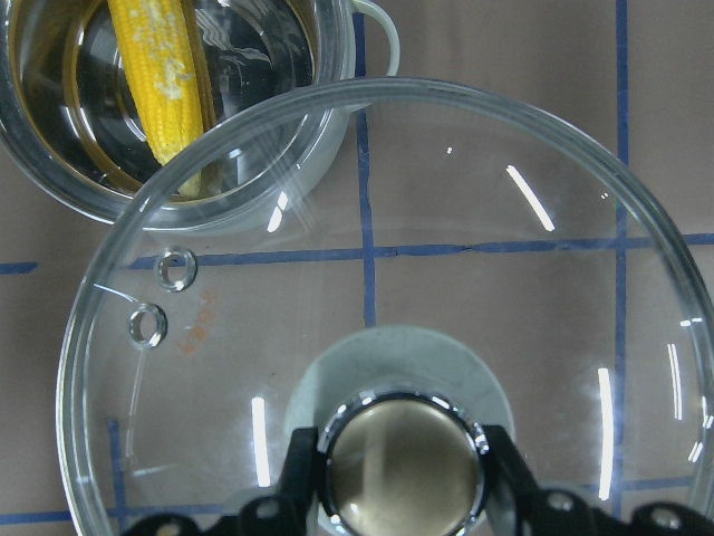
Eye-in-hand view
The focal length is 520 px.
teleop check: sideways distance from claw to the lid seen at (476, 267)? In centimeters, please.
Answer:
Right 9.5 cm.
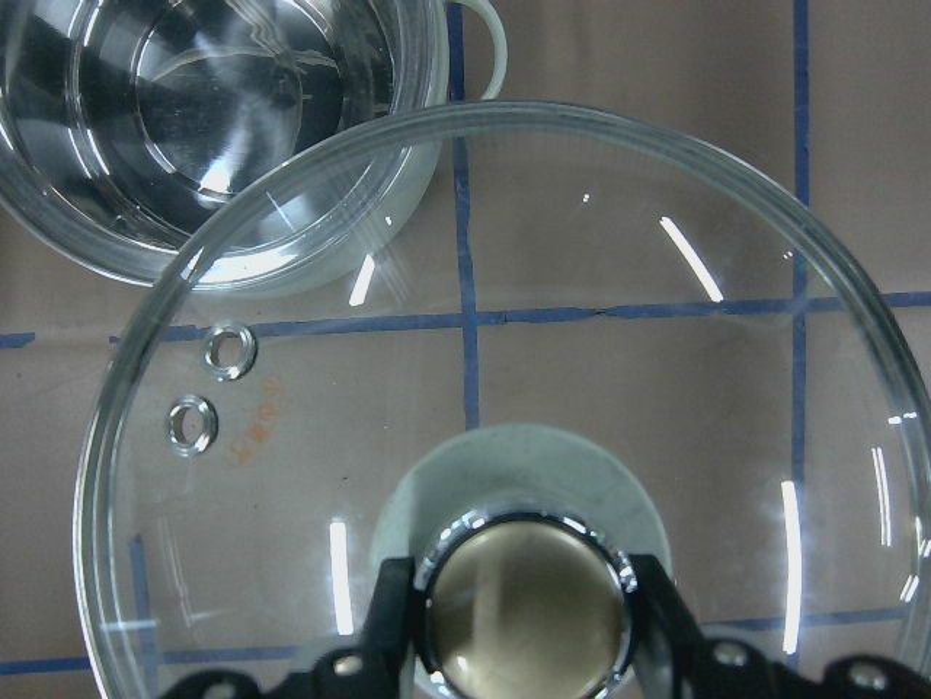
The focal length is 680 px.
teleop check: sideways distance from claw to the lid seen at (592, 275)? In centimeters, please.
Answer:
Right 7.3 cm.
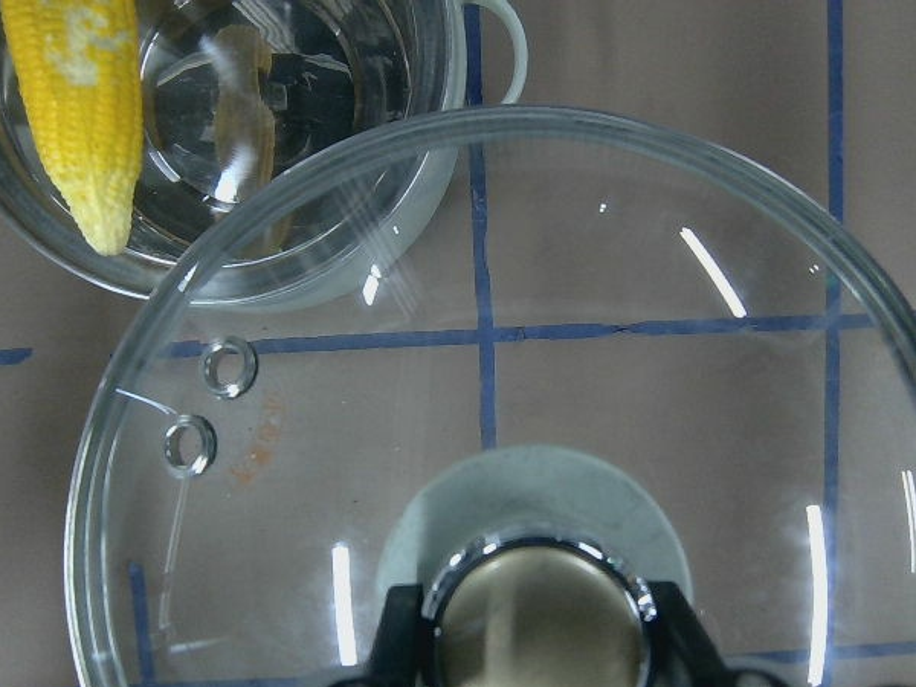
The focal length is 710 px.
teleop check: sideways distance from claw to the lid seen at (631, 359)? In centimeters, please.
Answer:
Right 8.9 cm.
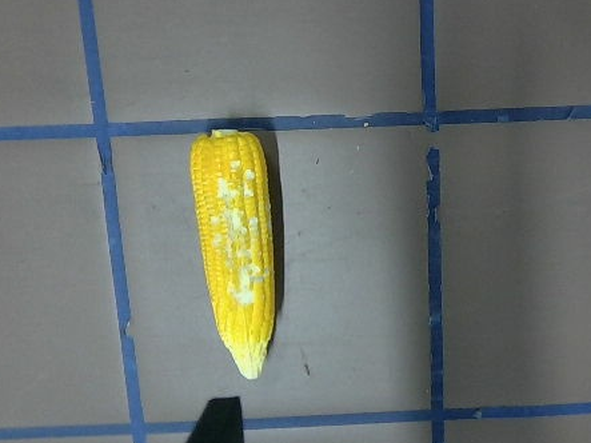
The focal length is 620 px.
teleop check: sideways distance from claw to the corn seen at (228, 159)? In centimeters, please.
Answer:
Left 11.3 cm.
